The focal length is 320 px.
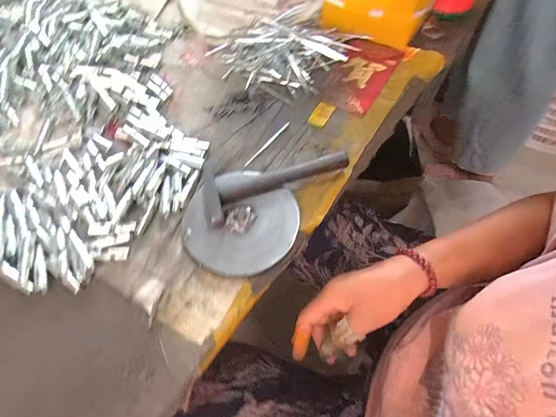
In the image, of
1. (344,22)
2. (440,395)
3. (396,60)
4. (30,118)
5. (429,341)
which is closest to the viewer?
(440,395)

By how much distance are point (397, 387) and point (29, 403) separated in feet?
1.167

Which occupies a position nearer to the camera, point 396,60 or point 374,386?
point 374,386

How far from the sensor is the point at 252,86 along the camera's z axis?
486 mm

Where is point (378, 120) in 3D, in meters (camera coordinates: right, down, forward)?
(0.135, -0.119, 0.433)

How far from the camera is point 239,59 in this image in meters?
0.510

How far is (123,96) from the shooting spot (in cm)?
46.5

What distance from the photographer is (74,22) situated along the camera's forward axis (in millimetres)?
510

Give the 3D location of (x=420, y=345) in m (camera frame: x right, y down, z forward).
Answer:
(0.159, 0.153, 0.361)

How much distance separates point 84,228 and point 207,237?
5.57 inches

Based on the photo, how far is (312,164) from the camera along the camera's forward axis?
0.389 meters

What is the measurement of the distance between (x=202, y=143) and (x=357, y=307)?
27.6 centimetres

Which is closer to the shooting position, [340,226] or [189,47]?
[340,226]

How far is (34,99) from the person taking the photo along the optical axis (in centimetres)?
46.2

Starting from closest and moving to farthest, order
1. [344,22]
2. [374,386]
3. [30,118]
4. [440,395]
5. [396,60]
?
[440,395]
[374,386]
[30,118]
[396,60]
[344,22]

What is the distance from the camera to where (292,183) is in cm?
38.5

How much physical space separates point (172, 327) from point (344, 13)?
1.784 ft

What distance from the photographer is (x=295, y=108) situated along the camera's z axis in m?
0.466

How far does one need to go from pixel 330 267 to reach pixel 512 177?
3.785ft

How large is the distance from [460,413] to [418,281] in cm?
11.4

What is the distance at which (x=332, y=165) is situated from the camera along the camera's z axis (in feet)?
1.259

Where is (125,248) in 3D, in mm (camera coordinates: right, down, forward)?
(-163, 43, 344)

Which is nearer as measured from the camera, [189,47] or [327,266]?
[327,266]
